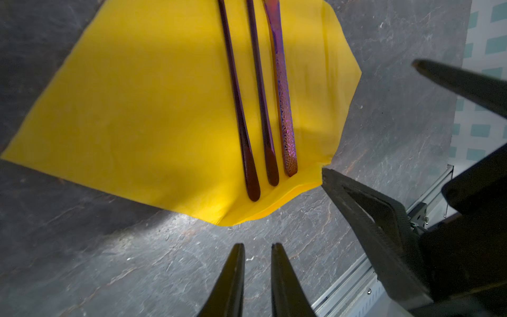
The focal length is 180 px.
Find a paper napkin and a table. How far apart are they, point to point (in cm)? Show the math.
Paper napkin: at (137, 110), depth ≈ 10.0 cm
Table: at (109, 260), depth ≈ 10.6 cm
Gap across the image ≈ 8.6 cm
Depth gap = 10.6 − 10.0 = 0.6 cm
Total distance = √(gap across the image² + depth gap²) = √(8.6² + 0.6²) = 8.6 cm
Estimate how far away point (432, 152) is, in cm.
38.7
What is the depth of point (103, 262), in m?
0.10
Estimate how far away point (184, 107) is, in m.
0.11
